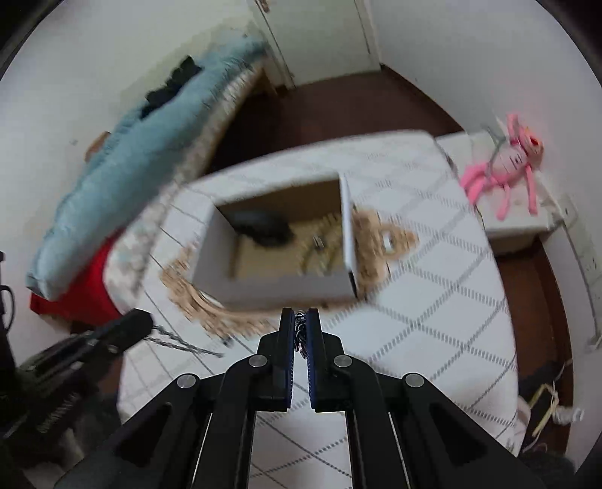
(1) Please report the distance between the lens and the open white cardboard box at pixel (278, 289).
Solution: about 23.4 centimetres
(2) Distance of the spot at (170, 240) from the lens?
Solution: about 40.9 centimetres
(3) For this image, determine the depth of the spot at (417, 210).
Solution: about 27.3 centimetres
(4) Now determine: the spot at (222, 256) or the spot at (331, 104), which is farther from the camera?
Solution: the spot at (331, 104)
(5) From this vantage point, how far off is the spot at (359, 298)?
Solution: about 24.5 centimetres
